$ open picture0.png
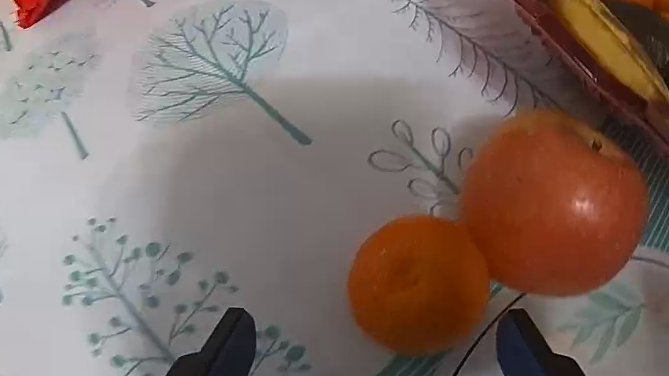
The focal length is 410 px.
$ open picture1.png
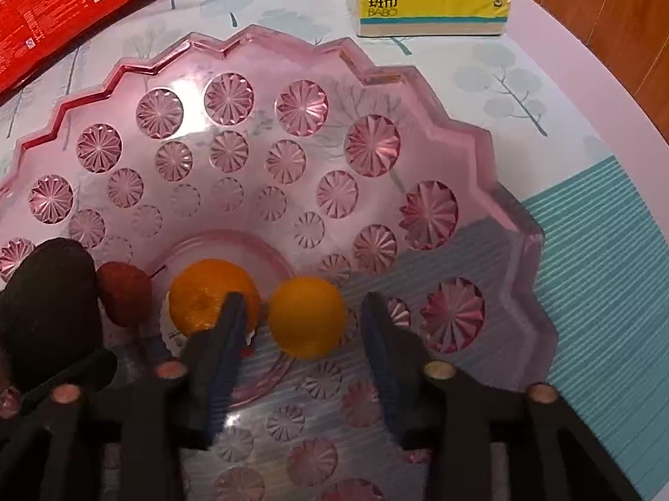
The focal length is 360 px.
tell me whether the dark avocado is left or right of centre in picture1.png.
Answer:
Left
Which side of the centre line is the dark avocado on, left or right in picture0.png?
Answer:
Right
